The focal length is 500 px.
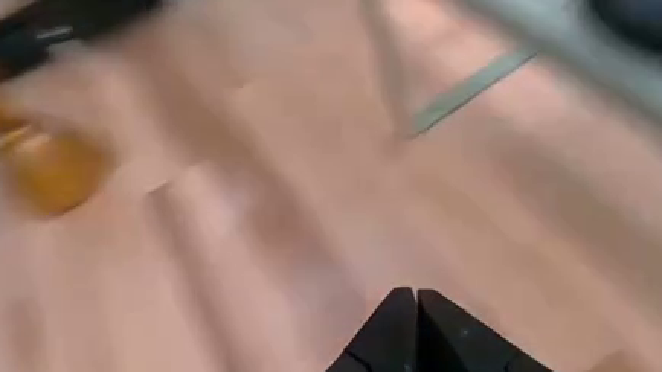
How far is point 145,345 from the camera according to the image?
0.287 meters

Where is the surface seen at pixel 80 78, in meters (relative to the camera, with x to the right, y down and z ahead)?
(-0.220, -0.094, 0.466)

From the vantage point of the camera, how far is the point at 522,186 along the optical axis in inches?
11.01

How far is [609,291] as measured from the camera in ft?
0.759

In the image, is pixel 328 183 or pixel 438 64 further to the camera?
pixel 438 64

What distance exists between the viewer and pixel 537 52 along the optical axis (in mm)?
158

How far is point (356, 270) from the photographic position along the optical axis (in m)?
0.278

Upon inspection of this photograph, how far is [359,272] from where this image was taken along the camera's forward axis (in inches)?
10.89

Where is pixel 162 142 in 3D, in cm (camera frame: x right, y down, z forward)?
(-12.5, -3.2, 38.6)

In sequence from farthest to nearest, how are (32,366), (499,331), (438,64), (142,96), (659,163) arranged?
1. (142,96)
2. (438,64)
3. (32,366)
4. (659,163)
5. (499,331)

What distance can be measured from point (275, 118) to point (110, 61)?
0.194 m

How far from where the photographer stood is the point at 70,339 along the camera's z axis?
0.304m

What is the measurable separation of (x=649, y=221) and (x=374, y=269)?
0.149 meters

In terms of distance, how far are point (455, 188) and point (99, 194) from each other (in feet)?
0.829

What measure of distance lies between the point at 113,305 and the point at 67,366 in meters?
0.041

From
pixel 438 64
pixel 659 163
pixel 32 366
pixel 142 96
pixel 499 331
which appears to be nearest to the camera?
pixel 499 331

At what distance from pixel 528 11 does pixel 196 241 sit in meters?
0.239

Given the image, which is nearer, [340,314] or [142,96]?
[340,314]

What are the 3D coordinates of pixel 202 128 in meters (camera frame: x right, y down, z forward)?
(-0.095, -0.042, 0.384)

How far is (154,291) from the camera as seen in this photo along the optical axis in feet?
1.009

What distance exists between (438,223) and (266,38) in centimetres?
23.6

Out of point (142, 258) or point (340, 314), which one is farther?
point (142, 258)

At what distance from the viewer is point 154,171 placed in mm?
370
